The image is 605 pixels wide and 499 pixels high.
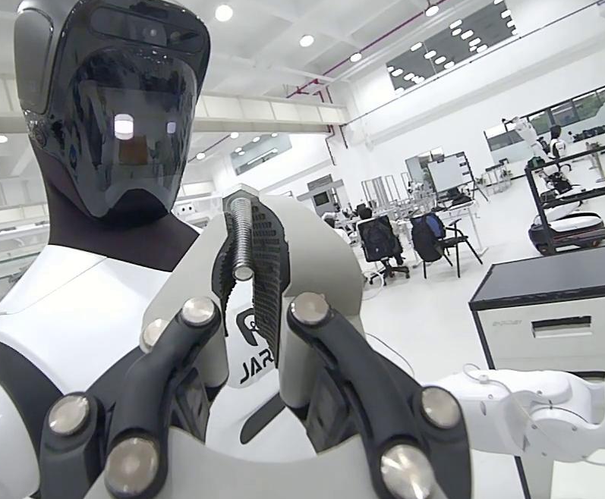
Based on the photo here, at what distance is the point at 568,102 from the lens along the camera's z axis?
499.8cm

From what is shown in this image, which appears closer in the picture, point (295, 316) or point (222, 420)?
point (295, 316)

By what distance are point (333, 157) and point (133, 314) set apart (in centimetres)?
686.3

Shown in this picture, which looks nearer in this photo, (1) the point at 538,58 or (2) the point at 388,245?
(2) the point at 388,245

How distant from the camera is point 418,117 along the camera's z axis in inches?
244.74

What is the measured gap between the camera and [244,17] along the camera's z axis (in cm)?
445.7

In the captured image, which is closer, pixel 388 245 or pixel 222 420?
pixel 222 420

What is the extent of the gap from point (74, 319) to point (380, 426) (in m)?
0.288

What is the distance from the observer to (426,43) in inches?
238.19

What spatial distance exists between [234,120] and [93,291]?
576.9cm

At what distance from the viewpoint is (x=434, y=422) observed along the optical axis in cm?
7.2

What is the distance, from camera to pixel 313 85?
676.1cm

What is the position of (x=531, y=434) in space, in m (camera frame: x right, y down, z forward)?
(0.291, 0.238, 0.484)

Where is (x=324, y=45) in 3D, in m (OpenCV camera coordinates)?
(0.312, -3.318, 5.723)

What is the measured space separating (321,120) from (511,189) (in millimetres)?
3412

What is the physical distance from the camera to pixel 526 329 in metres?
0.858

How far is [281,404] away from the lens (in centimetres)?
34.2

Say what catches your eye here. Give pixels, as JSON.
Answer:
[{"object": "threaded bolt", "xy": [241, 249]}]
